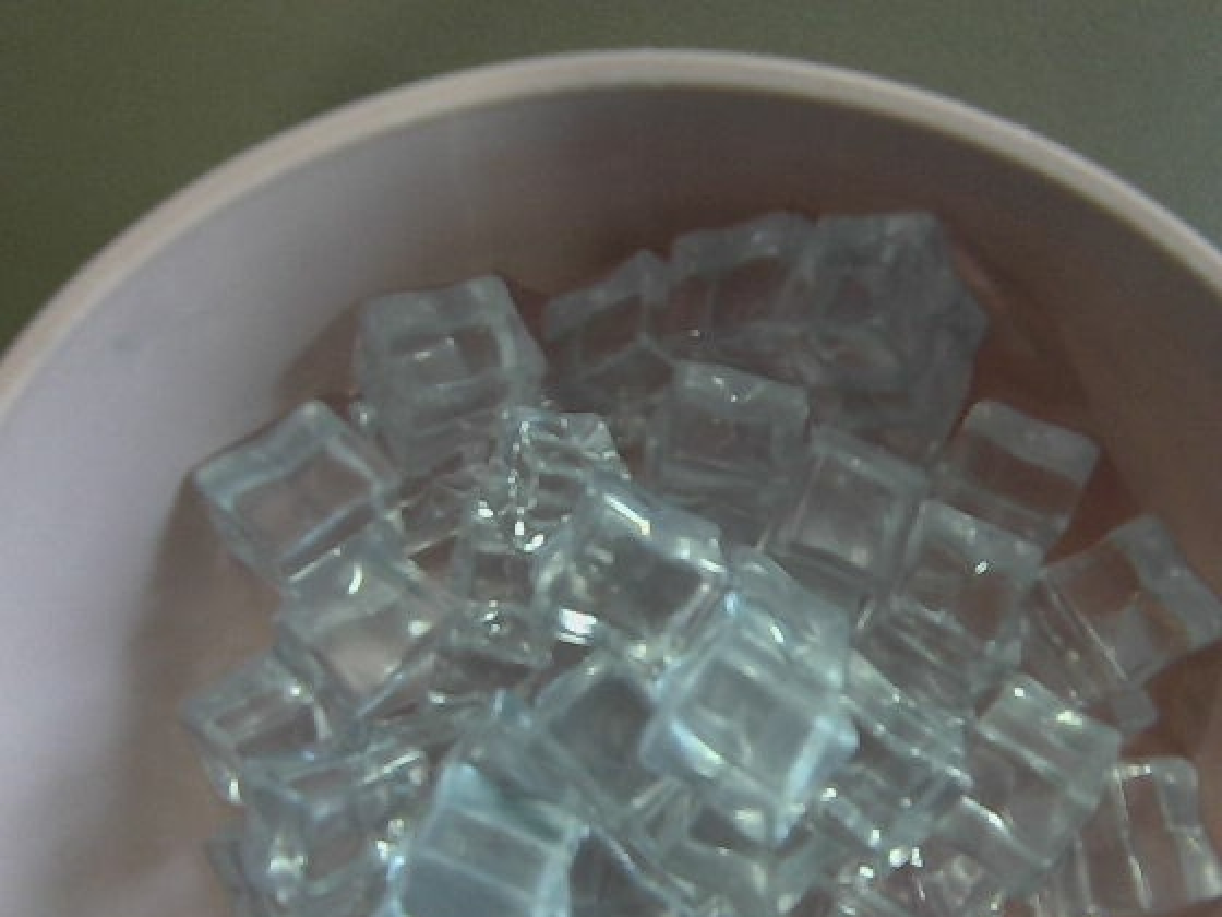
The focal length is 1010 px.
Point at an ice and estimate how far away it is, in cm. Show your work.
Pixel: (297, 490)
Endpoints: (226, 540), (377, 451)
Span in pixels = sqrt((377 - 226)^2 + (540 - 451)^2) = 175 px
Physical span ≈ 2.8 cm
Distance from the camera = focal length * physical span / span in pixels = 1010 * 2.8 / 175 = 16.2 cm
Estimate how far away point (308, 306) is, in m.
0.147
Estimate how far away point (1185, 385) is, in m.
0.132
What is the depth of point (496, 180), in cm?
12.9
